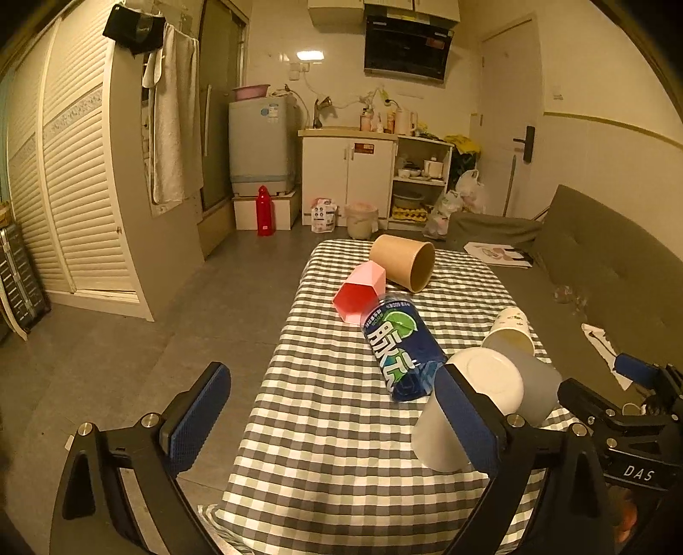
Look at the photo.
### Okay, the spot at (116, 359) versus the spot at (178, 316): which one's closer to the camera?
Between the spot at (116, 359) and the spot at (178, 316), the one that comes first in depth is the spot at (116, 359).

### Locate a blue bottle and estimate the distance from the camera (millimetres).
(401, 346), 236 mm

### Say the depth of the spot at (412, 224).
The spot at (412, 224) lies at roughly 2101 mm from the camera.

